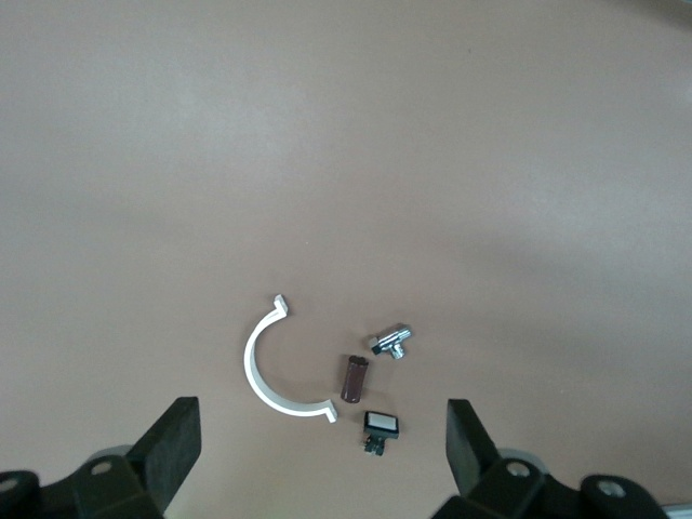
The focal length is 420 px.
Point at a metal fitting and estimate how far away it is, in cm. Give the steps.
Position in the image: (390, 340)
Edges: (373, 353), (410, 335)
Apparent size = √((410 - 373)² + (353 - 335)²) = 41 px
True size ≈ 5.7 cm
Distance = focal length · true size / apparent size = 420 · 5.7 / 41 = 58.4 cm
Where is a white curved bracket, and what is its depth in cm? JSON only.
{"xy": [284, 406], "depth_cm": 61.1}
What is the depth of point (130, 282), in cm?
59.4
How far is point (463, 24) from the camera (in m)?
0.514
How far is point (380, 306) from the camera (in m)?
0.589
